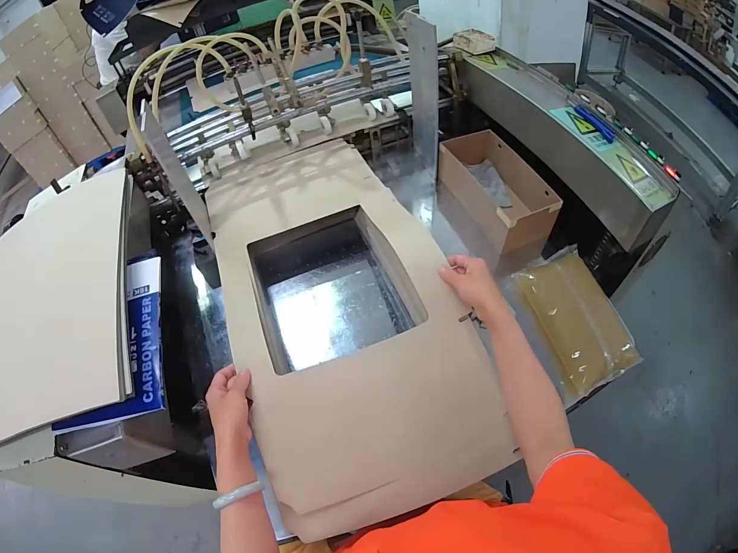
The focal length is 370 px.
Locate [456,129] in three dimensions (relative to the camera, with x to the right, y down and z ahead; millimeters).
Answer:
(246, -392, 923)

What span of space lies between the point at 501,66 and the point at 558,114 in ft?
0.682

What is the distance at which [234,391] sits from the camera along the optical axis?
451 mm

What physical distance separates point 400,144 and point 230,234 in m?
0.525

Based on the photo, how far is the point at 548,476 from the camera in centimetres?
30.1

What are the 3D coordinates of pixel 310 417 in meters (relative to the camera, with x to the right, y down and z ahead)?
(-0.076, 0.193, 0.479)

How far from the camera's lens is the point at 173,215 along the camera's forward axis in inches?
34.98

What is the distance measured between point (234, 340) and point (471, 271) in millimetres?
362

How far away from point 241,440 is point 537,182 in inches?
28.45

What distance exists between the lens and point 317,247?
775mm

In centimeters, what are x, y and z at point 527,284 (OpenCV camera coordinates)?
(31.2, 1.1, 67.5)

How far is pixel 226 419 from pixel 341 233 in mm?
480

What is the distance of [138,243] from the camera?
2.048ft

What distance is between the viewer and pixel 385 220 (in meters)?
0.646

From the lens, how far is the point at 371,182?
73.4 centimetres

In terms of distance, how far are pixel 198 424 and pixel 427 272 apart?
470 mm

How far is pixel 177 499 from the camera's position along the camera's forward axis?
87.7cm

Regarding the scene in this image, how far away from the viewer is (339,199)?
71.5 cm
